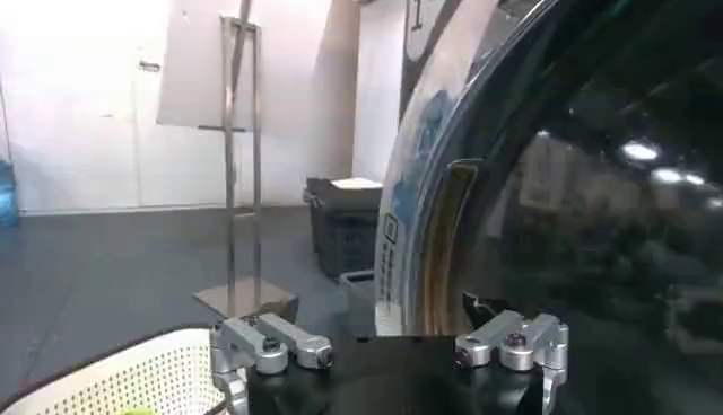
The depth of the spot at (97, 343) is 45.0 in.
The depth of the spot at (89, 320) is 49.7 in.
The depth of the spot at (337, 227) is 65.6 in.
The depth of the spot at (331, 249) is 67.5 in.
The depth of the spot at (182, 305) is 56.8 in.
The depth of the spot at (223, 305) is 57.4 in.
